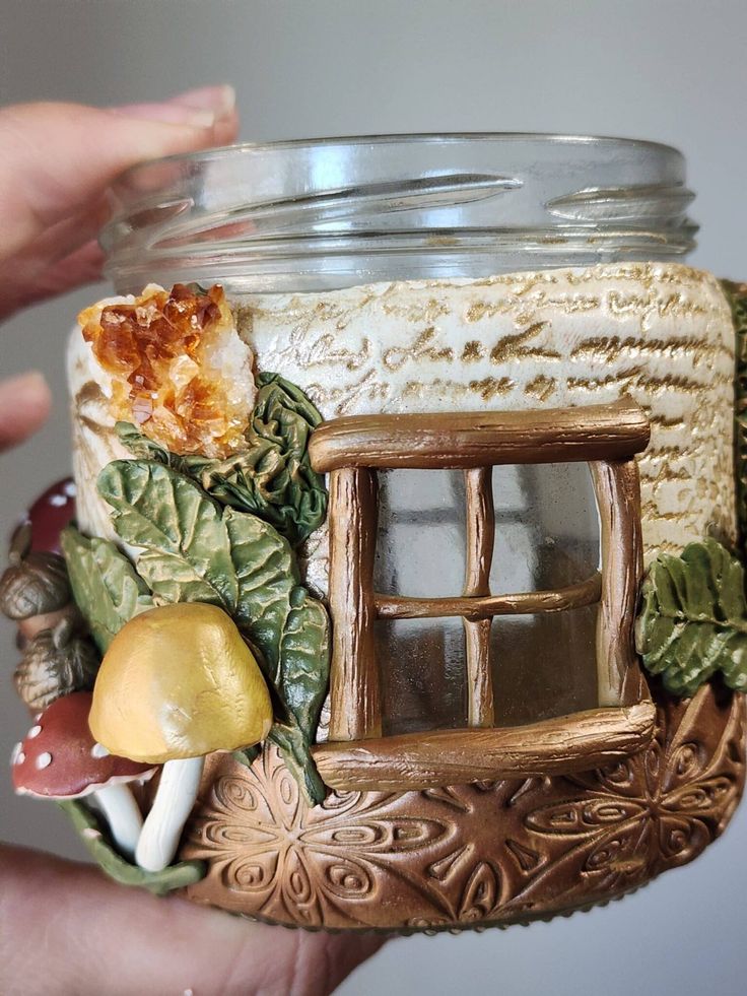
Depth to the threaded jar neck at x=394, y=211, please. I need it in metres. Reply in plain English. The camera sees the threaded jar neck at x=394, y=211 at a depth of 0.199 metres.
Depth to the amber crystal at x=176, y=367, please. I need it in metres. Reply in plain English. The camera sees the amber crystal at x=176, y=367 at a depth of 0.194 metres.
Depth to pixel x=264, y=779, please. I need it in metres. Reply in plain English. The camera sees pixel x=264, y=779 at a depth of 0.201 metres.
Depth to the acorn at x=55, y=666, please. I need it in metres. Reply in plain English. The camera sees the acorn at x=55, y=666 at a depth of 0.218 metres.
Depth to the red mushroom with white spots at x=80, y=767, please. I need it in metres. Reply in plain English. The camera sees the red mushroom with white spots at x=80, y=767 at a depth of 0.203 metres.
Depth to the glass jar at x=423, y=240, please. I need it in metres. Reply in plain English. The camera sees the glass jar at x=423, y=240 at a depth of 0.200 metres.
